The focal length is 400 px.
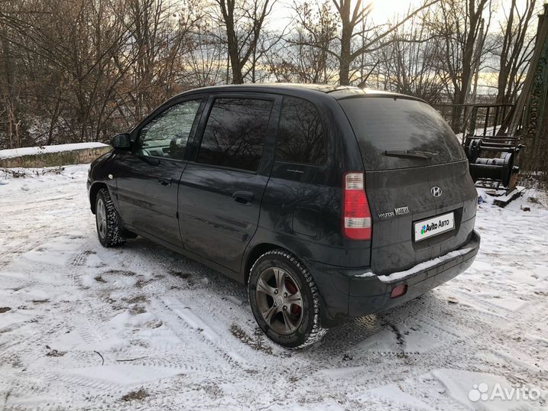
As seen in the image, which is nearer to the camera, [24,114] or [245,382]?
[245,382]

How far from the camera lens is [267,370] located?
2.63m

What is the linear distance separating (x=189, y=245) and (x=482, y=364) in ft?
8.07

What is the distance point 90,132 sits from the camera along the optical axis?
12.3 metres

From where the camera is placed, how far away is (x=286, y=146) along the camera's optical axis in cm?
281

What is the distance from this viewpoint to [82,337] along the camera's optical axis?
294 cm

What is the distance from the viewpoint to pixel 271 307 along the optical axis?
2.96 metres

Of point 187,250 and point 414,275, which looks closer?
point 414,275

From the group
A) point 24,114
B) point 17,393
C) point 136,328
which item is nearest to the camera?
point 17,393

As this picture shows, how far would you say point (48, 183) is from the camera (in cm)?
806

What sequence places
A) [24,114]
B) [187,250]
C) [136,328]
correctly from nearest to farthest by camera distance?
[136,328]
[187,250]
[24,114]

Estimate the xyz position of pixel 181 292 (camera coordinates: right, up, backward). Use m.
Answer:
(-0.85, -0.79, -3.69)

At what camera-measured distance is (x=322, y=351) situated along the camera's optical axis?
9.45ft

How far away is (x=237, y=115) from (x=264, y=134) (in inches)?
15.9

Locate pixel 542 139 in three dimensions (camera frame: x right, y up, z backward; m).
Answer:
(5.35, 1.32, -8.04)

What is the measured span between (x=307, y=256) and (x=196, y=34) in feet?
44.5

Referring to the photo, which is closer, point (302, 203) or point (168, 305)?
point (302, 203)

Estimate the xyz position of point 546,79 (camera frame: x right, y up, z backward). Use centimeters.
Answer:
(564, 261, -835)

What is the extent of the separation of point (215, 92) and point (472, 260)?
2.56m

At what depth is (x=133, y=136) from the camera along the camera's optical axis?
4326mm

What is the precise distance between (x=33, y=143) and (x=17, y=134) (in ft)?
5.21

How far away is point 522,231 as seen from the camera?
5.75 m

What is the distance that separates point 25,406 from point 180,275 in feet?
6.21
